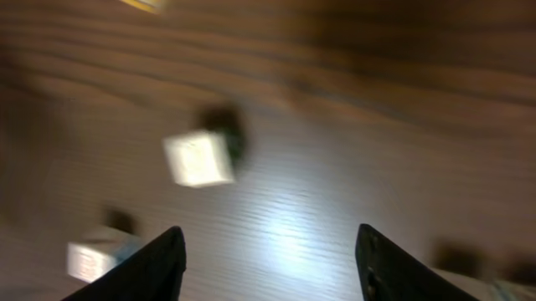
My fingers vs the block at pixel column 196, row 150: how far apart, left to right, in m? About 0.046 m left.
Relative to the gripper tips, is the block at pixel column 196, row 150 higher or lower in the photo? In the photo, the block at pixel column 196, row 150 appears higher than the gripper tips.
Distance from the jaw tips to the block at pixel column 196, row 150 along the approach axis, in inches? Estimated 3.5 in.
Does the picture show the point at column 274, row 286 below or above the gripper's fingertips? The point at column 274, row 286 appears below the gripper's fingertips in the picture.
